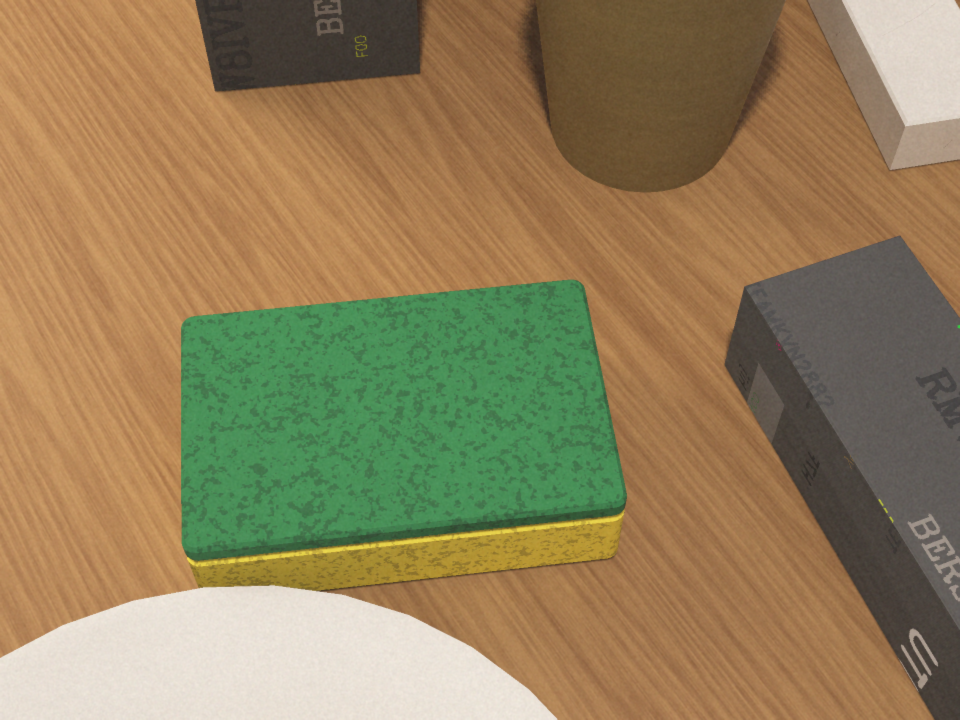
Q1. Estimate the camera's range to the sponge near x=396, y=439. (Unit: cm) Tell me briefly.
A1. 34.4 cm from the camera.

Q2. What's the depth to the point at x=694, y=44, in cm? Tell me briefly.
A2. About 36.7 cm.

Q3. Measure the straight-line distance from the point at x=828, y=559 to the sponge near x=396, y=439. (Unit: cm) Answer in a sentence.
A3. It comes to 11.5 cm.

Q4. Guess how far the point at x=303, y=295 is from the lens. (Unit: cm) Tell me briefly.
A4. About 40.6 cm from the camera.

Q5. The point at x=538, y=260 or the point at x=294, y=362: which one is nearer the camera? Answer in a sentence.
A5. The nearer one is the point at x=294, y=362.

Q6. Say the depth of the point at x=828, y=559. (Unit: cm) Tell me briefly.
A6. Around 35.8 cm.

